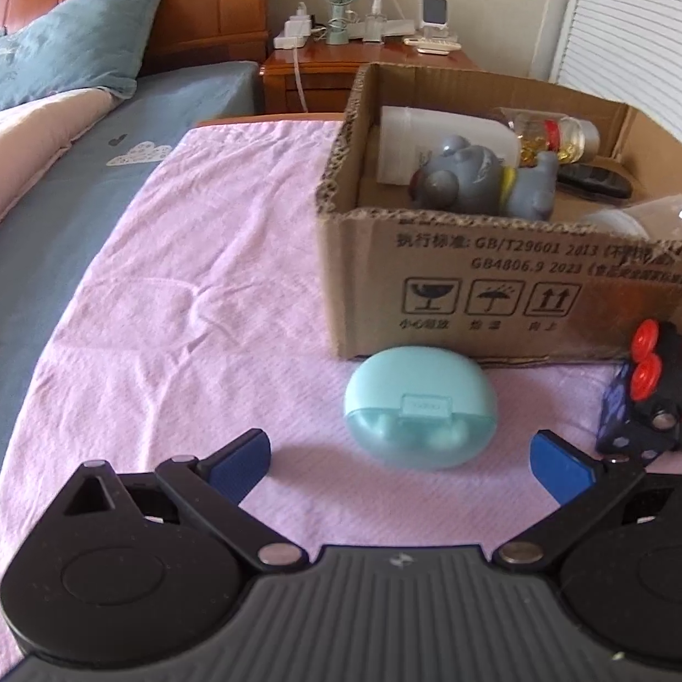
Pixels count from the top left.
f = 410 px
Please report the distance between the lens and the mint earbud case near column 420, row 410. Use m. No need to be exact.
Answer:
0.14 m
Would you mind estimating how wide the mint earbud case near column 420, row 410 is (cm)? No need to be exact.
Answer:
6 cm
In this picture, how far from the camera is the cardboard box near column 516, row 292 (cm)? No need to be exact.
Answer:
15 cm
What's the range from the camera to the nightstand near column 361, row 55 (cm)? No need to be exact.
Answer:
74 cm
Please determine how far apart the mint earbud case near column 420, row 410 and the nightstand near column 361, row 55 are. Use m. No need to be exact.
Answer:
0.88 m
